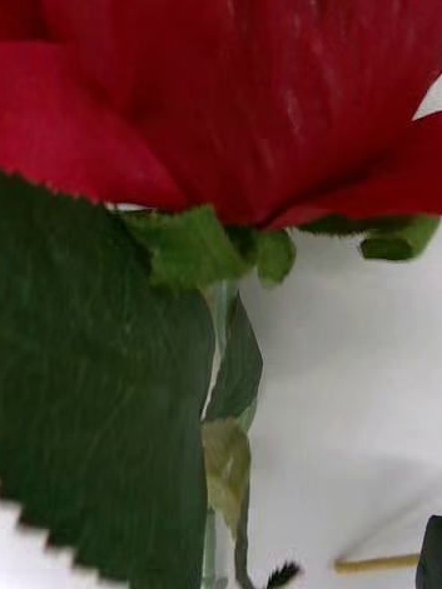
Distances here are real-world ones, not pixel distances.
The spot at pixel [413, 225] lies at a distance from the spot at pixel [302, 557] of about 12.7 centimetres.
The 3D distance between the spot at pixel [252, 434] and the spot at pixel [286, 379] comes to 2.0 centimetres.
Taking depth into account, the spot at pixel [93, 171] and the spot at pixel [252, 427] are 9.9 centimetres apart.
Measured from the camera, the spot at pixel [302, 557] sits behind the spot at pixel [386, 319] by 3.2 centimetres.
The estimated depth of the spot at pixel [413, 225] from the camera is 7.1 centimetres.
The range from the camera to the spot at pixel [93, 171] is 5.5 centimetres.
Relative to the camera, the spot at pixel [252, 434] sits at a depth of 13.7 centimetres.
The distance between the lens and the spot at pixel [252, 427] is 13.6 centimetres.
